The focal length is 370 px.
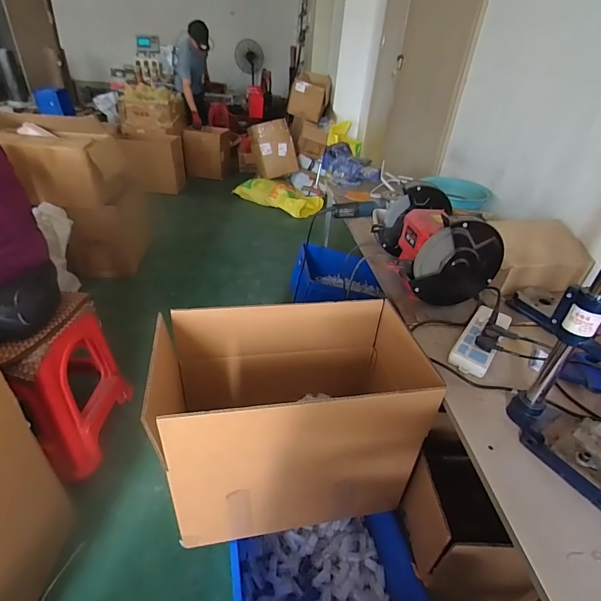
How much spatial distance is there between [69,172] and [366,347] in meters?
1.949

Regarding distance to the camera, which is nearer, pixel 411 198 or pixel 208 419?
pixel 208 419

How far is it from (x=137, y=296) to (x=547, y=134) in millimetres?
2303

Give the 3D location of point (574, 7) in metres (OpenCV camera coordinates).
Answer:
(0.933, -0.994, 1.243)

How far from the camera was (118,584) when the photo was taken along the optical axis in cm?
98.1

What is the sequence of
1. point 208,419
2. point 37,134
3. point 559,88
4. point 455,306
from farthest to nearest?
point 37,134 → point 559,88 → point 455,306 → point 208,419

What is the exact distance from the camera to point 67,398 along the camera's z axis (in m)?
1.138

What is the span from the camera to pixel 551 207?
3.934 ft

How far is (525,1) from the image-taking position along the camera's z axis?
1.445m

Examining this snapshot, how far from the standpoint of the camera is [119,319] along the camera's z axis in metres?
2.409

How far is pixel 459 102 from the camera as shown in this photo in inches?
71.75

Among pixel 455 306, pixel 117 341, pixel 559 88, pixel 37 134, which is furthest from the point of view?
pixel 117 341

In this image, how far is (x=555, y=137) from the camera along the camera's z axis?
1.233m

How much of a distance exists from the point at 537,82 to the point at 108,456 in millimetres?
2061

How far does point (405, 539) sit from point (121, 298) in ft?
7.039

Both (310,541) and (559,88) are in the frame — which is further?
(559,88)

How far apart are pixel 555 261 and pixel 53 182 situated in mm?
2357

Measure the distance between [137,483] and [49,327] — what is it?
569mm

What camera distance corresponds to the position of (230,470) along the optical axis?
0.726 meters

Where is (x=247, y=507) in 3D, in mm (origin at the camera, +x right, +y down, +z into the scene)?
(-117, 456, 807)

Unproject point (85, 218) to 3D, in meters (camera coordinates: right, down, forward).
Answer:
(-1.274, -0.487, 2.165)

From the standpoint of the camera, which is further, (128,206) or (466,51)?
(128,206)

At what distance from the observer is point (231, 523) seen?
2.717ft
